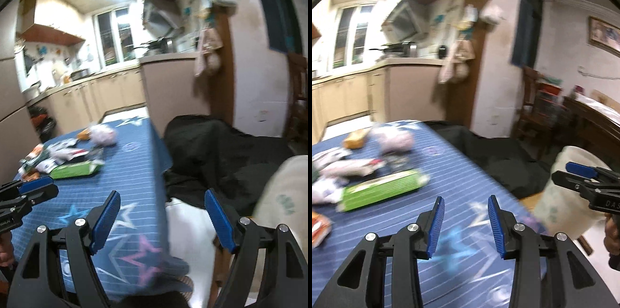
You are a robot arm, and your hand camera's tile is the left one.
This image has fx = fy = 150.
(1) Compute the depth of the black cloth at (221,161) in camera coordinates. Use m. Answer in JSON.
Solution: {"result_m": 0.725}
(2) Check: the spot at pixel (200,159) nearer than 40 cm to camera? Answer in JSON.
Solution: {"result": false}
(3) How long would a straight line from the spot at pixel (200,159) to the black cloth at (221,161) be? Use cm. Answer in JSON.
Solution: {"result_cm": 11.9}
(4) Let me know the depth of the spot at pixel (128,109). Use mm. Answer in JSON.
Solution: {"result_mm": 2541}
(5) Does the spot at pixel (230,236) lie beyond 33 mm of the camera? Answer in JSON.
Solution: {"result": true}
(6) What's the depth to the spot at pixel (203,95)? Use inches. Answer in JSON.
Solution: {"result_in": 41.7}
